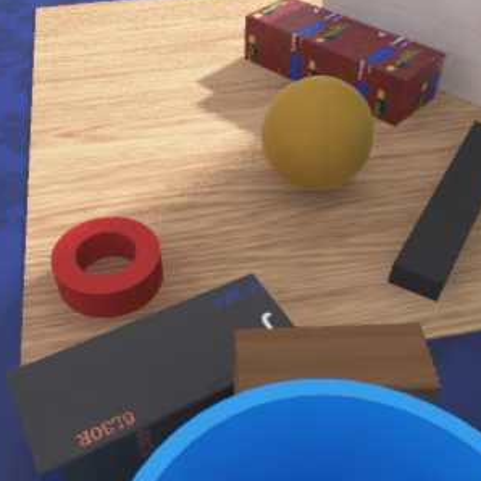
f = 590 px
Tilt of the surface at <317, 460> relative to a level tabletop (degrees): 90
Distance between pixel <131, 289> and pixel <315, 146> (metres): 0.128
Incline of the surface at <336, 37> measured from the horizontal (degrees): 0
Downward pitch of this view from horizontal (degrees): 44
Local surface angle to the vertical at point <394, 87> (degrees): 0
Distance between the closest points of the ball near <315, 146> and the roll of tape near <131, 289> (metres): 0.084
